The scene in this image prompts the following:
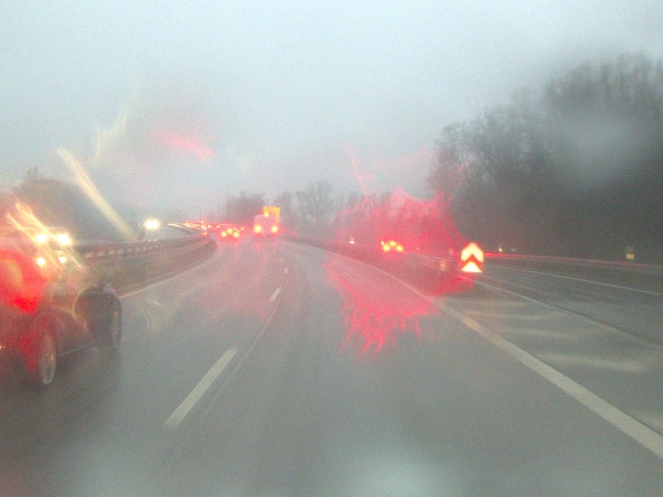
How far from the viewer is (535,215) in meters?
20.7

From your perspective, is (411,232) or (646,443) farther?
(411,232)

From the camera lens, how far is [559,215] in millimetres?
20630

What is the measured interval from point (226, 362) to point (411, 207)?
1219 cm

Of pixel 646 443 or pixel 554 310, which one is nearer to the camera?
pixel 646 443

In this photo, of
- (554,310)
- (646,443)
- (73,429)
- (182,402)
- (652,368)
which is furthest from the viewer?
(554,310)

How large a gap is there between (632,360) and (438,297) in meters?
11.7

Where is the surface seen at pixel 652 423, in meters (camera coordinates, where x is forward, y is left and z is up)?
(6.34, -2.58, -1.34)

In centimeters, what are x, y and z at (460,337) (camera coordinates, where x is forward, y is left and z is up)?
(2093, -340, -224)

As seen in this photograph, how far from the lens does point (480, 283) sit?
20.9m

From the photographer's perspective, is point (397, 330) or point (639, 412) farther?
point (397, 330)

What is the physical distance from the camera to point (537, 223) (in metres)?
20.7

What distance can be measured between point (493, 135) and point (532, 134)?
1.00 m

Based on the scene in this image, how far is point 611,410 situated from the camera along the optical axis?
6831 millimetres

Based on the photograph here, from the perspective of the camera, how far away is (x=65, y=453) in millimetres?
5581

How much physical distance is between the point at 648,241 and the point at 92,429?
84.9ft

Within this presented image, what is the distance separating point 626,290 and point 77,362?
2407 cm

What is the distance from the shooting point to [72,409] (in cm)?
697

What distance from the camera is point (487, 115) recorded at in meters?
20.7

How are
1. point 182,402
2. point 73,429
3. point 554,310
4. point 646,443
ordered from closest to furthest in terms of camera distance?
1. point 646,443
2. point 73,429
3. point 182,402
4. point 554,310

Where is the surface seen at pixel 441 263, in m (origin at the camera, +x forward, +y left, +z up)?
(21.09, -2.93, -0.37)

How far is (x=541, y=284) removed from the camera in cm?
2054

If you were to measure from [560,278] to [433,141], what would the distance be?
4.74 metres
